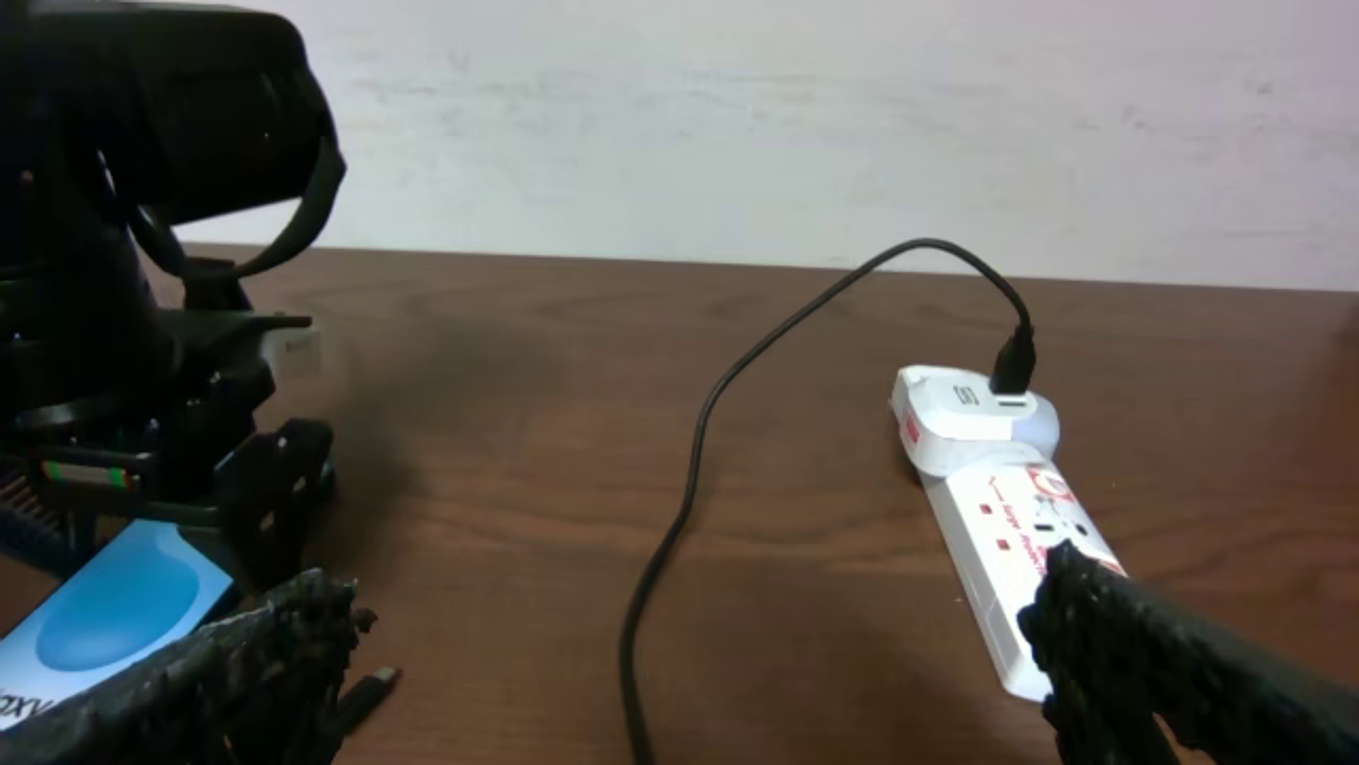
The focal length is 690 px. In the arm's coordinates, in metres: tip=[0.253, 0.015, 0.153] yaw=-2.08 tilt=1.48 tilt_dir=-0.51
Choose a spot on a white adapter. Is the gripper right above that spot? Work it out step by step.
White adapter: pixel (967, 404)
Spot straight below the gripper: below the picture
Gap right in the picture ≈ 0.148 m
Gap up in the picture ≈ 0.231 m
Picture right, in the arm's axes = (cos(yaw), sin(yaw)) = (cos(-2.08), sin(-2.08)) = (-0.487, -0.873)
Picture up, in the arm's axes = (-sin(yaw), cos(yaw)) = (0.873, -0.487)
Move = gap right × picture right + gap up × picture up = 0.148 × (-0.487, -0.873) + 0.231 × (0.873, -0.487) = (0.130, -0.242) m
Goal = tip + move = (0.253, 0.015) + (0.130, -0.242) = (0.383, -0.227) m
Length of the move = √(0.130² + (-0.242)²) = 0.275 m
Lined up (within 0.02 m)? 0.275 ≥ 0.02, so no
